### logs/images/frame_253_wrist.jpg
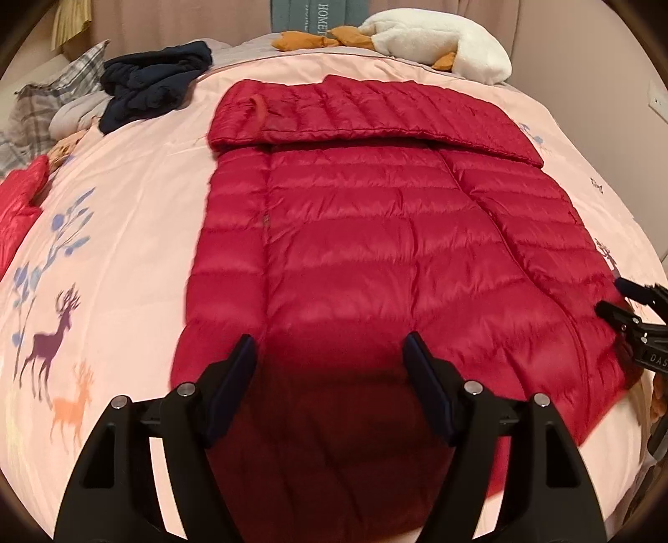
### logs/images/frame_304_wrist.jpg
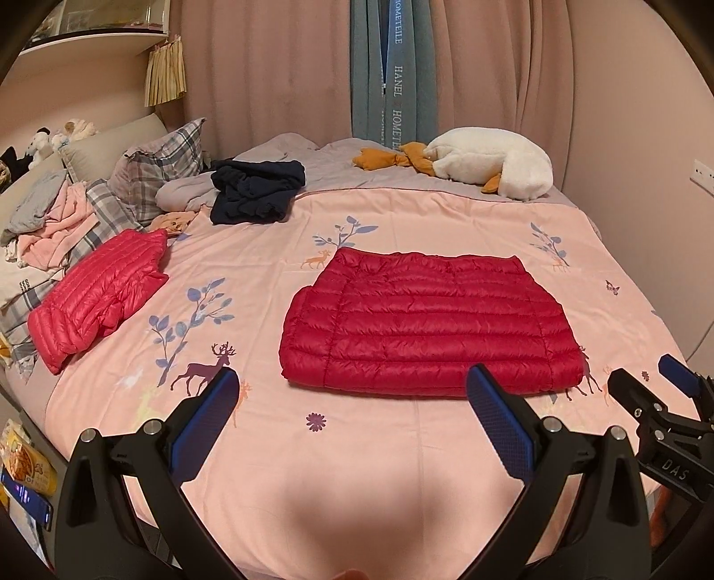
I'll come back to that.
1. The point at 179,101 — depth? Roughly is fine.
roughly 1.11 metres
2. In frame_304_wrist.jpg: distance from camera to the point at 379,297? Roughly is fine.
roughly 0.38 metres
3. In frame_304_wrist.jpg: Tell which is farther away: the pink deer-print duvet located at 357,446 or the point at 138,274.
the point at 138,274
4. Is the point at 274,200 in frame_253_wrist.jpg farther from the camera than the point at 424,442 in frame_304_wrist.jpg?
no
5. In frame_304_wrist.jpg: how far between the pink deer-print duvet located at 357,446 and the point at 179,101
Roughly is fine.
roughly 1.88 metres
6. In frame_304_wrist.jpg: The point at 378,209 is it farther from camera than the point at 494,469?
yes
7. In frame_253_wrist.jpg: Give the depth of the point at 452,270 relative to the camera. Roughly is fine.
roughly 0.14 metres
